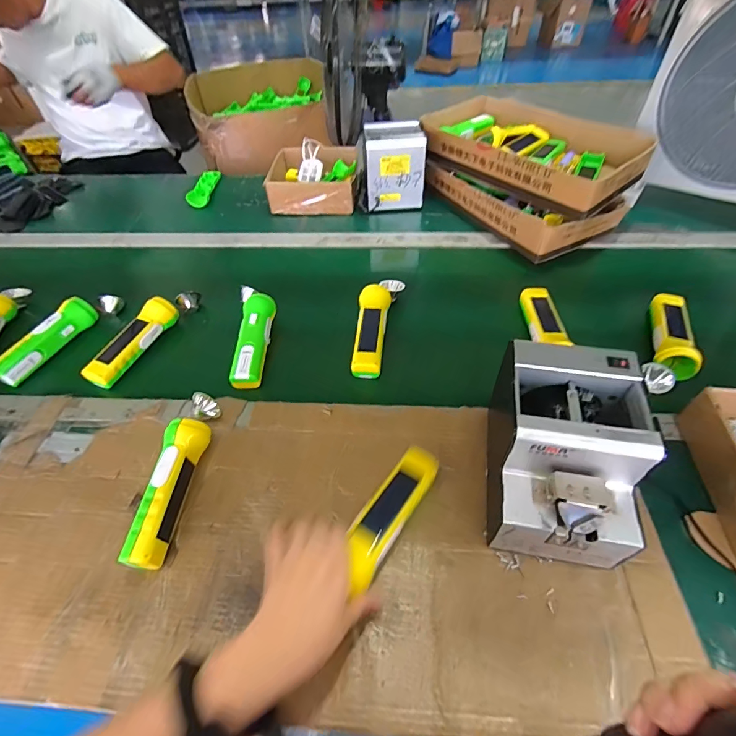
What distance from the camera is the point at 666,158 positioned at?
799 mm

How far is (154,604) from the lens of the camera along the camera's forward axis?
40.8 centimetres

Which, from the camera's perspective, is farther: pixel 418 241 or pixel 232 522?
pixel 418 241

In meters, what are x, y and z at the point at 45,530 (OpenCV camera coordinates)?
(-0.373, 0.188, 0.460)

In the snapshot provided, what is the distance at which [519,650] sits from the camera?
0.373 metres

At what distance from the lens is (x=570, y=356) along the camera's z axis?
1.346ft

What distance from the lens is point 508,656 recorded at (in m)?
0.371

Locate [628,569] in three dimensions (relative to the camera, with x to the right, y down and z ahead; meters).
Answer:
(0.269, 0.209, 0.411)

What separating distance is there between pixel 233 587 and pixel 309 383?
0.702 m

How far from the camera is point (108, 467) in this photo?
50.8 cm

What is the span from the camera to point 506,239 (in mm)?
802

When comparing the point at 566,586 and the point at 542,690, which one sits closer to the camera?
the point at 542,690

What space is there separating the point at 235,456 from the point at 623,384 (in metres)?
0.451

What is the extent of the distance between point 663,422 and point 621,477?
0.202 m

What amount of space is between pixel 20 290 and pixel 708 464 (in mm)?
1081

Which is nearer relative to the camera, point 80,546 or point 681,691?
point 681,691

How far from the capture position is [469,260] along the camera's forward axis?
0.805 m

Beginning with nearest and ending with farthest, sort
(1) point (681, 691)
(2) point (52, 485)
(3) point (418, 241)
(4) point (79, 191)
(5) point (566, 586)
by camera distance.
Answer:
(1) point (681, 691) → (5) point (566, 586) → (2) point (52, 485) → (3) point (418, 241) → (4) point (79, 191)

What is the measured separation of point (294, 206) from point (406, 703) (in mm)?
873

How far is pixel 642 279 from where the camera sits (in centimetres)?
84.1

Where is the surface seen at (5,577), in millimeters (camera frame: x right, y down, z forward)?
(-388, 224, 425)

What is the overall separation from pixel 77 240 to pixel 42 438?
522 millimetres

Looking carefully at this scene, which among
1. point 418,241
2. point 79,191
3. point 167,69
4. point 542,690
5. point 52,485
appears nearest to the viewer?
point 542,690
